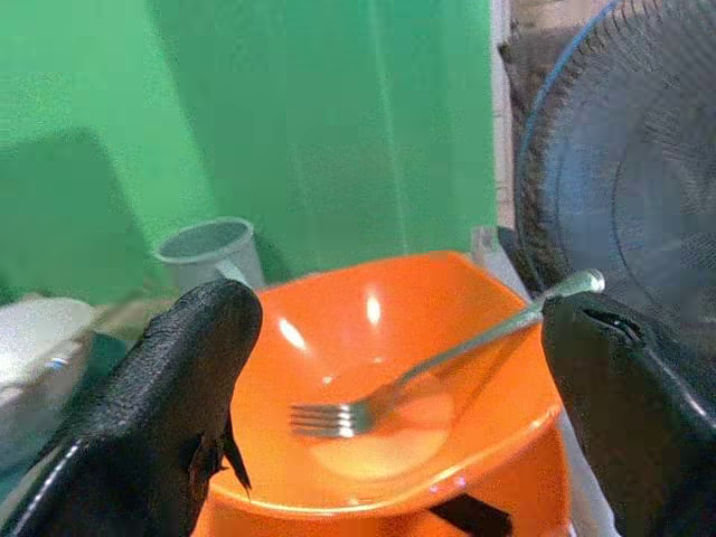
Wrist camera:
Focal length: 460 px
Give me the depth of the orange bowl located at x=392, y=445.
Approximately 9.6 in.

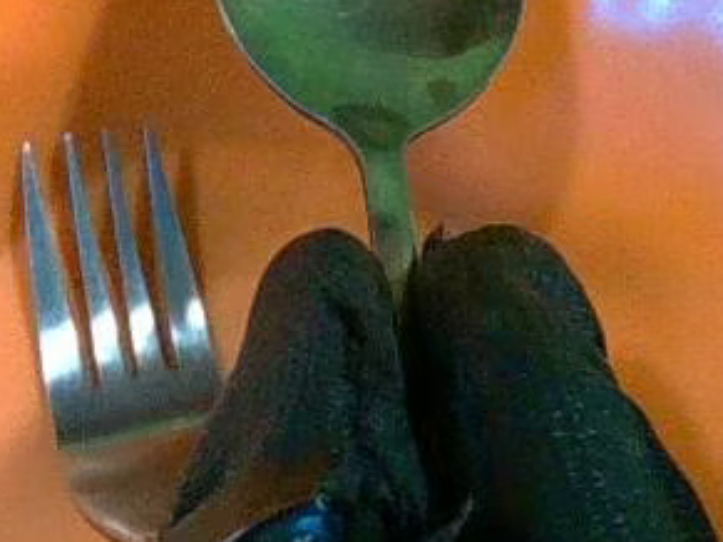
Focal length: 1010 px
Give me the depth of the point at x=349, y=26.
Approximately 4.8 in.

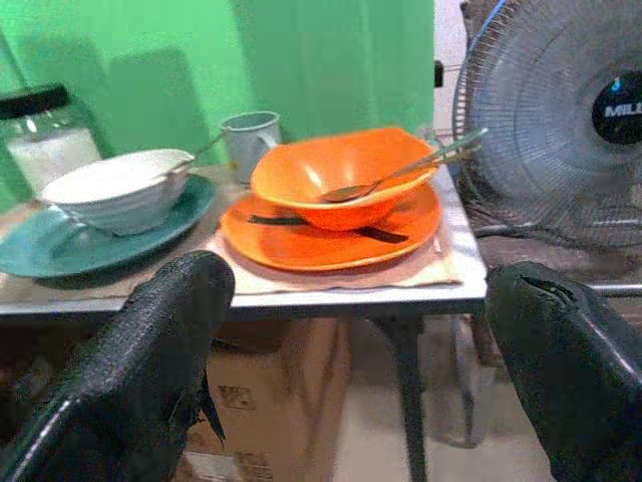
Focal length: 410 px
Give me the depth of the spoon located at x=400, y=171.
Approximately 16.3 in.

